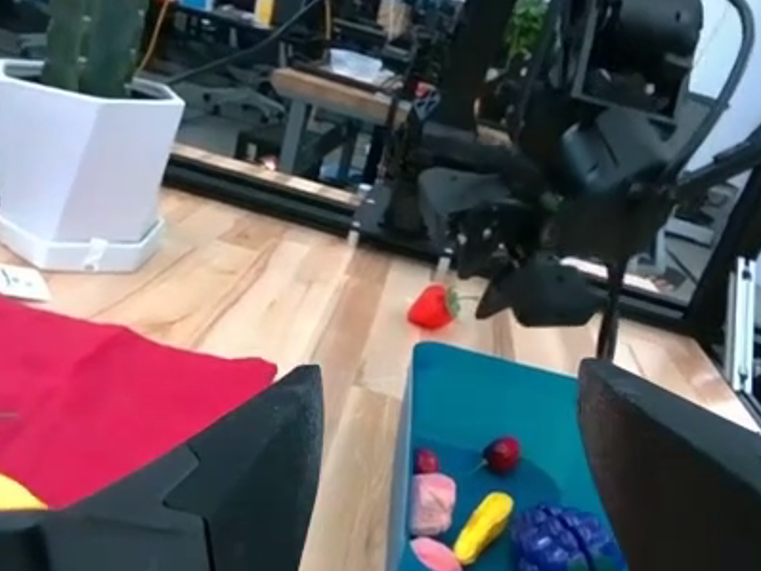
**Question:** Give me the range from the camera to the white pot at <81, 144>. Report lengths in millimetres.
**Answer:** 446 millimetres

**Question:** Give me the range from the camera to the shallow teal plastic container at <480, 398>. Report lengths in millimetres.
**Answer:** 408 millimetres

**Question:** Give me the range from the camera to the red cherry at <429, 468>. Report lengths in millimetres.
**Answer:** 362 millimetres

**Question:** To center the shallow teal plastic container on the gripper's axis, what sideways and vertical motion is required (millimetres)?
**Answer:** 48 millimetres right and 156 millimetres down

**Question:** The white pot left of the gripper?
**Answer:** Yes

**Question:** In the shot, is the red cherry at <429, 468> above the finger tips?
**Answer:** No

